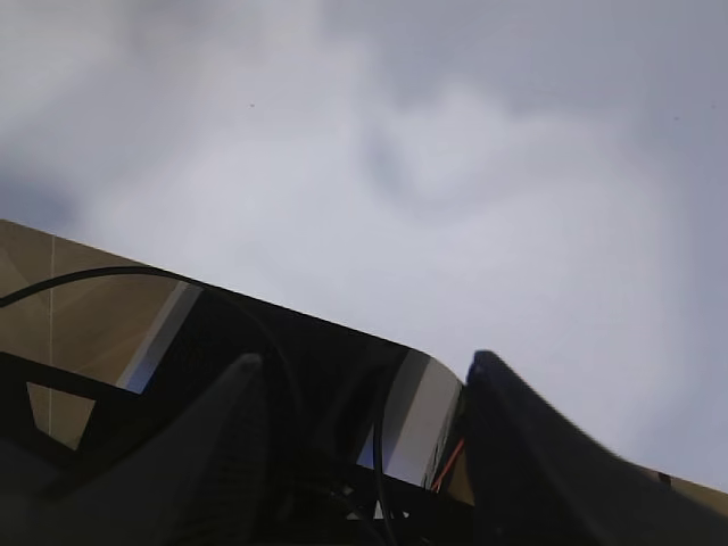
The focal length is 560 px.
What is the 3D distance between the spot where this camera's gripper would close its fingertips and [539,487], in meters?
0.052

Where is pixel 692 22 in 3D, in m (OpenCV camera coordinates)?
(0.130, -0.091, 0.224)

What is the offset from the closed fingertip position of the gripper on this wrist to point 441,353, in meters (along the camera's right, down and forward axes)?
(0.041, 0.029, 0.175)

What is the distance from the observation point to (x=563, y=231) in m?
0.261

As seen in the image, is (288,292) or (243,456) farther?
(288,292)

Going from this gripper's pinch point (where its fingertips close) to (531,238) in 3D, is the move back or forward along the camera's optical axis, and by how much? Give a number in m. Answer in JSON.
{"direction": "forward", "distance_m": 0.145}

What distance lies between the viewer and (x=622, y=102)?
9.40 inches

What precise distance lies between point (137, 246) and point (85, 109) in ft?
0.254

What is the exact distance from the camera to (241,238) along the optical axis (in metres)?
0.303

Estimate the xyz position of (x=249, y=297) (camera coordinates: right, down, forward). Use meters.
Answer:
(-0.066, 0.026, 0.317)

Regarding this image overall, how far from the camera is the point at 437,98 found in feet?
0.839

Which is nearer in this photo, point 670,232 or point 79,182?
point 670,232

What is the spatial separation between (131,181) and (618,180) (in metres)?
0.247

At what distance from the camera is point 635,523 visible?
62 mm

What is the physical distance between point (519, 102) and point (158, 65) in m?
0.177

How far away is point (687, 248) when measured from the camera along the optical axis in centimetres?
25.1

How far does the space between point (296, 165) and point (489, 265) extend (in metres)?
0.109

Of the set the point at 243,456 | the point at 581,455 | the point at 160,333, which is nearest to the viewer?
the point at 581,455

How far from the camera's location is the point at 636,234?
25.4cm

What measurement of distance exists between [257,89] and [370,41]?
6.1cm

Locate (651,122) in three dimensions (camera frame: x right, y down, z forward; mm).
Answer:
(121, -55, 238)

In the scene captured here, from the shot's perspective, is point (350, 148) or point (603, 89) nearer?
point (603, 89)

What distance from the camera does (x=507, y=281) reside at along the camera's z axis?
275mm

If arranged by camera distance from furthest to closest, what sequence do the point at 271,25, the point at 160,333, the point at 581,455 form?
the point at 160,333 > the point at 271,25 > the point at 581,455

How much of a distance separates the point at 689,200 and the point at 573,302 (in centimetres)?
6.7

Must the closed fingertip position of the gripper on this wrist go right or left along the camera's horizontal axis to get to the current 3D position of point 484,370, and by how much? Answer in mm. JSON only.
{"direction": "right", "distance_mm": 23}

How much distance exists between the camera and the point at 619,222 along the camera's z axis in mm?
254
